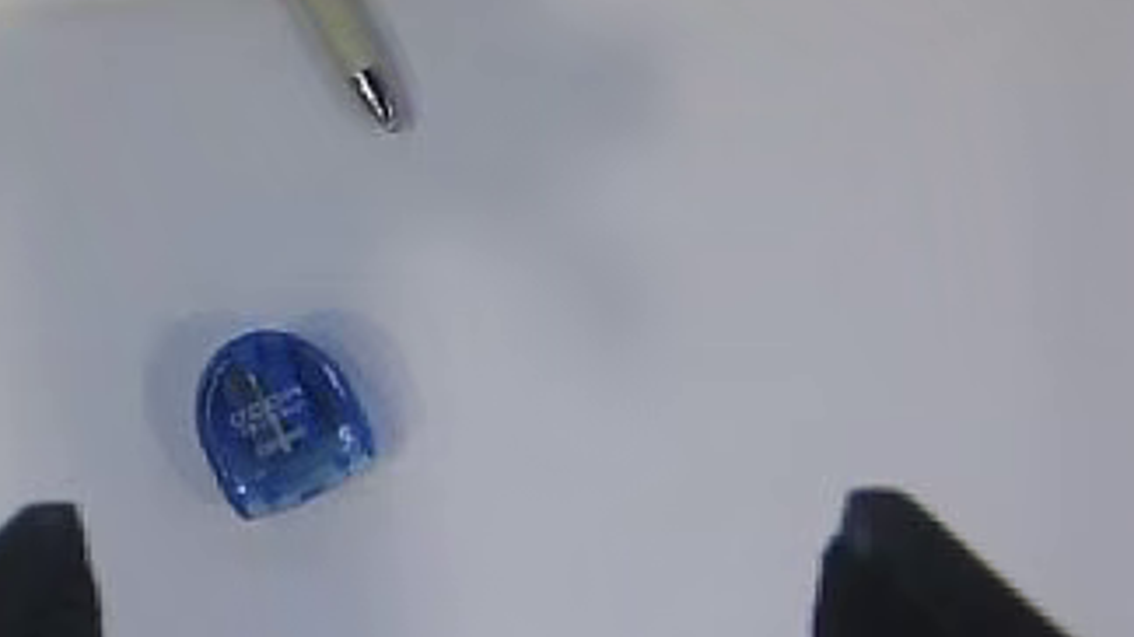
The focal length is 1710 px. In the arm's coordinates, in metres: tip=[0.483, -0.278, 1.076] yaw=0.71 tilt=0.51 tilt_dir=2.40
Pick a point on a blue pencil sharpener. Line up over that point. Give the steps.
Blue pencil sharpener: at (281, 411)
Spot straight below the gripper: (500, 389)
Error right in the picture ~ -0.050 m
Error up in the picture ~ -0.003 m
Picture right, in the arm's axes = (cos(yaw), sin(yaw)) = (cos(0.71), sin(0.71)) = (0.758, 0.652)
Picture up, in the arm's axes = (-sin(yaw), cos(yaw)) = (-0.652, 0.758)
Move = error right * picture right + error up * picture up = -0.050 * (0.758, 0.652) + (-0.003) * (-0.652, 0.758) = (-0.036, -0.035) m
New position = tip + move = (0.483, -0.278) + (-0.036, -0.035) = (0.447, -0.313) m
Length of the move = sqrt((-0.036)**2 + (-0.035)**2) = 0.050 m
Lined up to begin with (within 0.02 m)? 0.050 >= 0.02, so no
